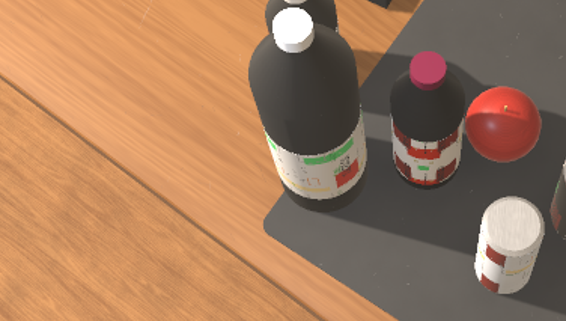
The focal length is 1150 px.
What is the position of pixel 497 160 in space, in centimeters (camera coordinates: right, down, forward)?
(20.6, 0.0, 109.6)

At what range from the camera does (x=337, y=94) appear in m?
0.907

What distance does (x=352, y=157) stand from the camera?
3.386 feet

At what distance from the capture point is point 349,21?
1201 mm

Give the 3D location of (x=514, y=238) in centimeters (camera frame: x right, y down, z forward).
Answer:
(19.4, 6.6, 96.0)

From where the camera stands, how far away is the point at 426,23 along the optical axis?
1.189 metres

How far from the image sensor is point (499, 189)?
1116 mm

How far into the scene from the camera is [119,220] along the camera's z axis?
2.044 metres

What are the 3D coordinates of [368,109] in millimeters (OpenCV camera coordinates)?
(86, -52, 1162)

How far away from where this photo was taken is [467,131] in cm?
110.0

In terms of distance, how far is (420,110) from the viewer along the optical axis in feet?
3.190

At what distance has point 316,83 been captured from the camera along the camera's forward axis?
891mm
